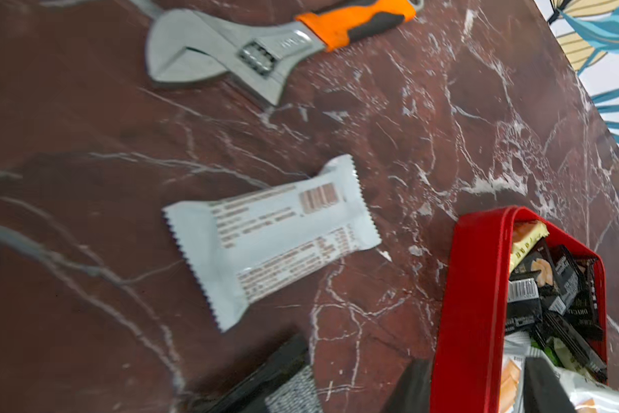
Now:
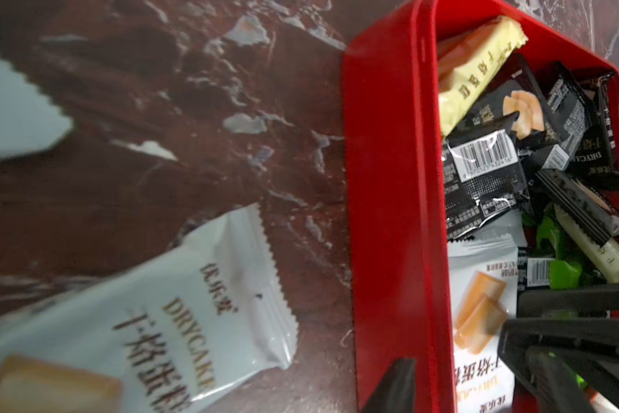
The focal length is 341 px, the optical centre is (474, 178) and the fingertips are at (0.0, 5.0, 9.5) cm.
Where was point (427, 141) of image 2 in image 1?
[501, 276]
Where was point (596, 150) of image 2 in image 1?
[584, 308]
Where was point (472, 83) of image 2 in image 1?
[521, 252]
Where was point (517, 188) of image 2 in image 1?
[536, 313]
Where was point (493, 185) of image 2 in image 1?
[523, 309]
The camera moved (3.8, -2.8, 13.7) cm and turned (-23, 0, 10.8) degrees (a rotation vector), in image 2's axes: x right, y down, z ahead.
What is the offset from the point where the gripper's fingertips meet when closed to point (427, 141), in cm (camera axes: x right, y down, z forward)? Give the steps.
In image 1: (501, 276)
Lens distortion: small
With the camera's turn undone = (501, 276) rotated by (23, 0, -10.8) degrees = (505, 131)
Disparity in x = 505 - 427 = 78 px
Pixels from centre = 505 - 474 = 31 px
Depth = (focal length * move right - pixels from centre * move ahead) / disparity = (341 * 3.8 - 31 * 13.7) / 78 = (1295.8 - 424.7) / 78 = 871.1 / 78 = 11.2 cm
Right of the camera = (x - centre x) * depth / focal length = (427 - 474) * 11.2 / 341 = -1.5 cm
Down from the camera = (y - centre y) * depth / focal length = (141 - 178) * 11.2 / 341 = -1.2 cm
Offset = (right, down, depth) - fingertips = (-1.5, -1.2, 11.2) - (0.0, 5.0, 9.5) = (-1.5, -6.2, 1.7) cm
Is that point where the fingertips would close? no
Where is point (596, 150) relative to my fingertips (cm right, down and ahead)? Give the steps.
In image 1: (584, 308)
Lens distortion: small
With the camera's turn undone = (584, 308) rotated by (23, 0, -10.8) degrees = (587, 145)
Disparity in x = 587 - 596 = -9 px, too small to triangulate
Depth by eye ~ 24.1 cm
Right of the camera ~ 8.6 cm
Down from the camera ~ -1.8 cm
Offset = (right, down, depth) - fingertips = (8.6, -1.8, 24.1) - (0.0, 5.0, 9.5) = (8.6, -6.8, 14.6) cm
Is that point where the fingertips would close? no
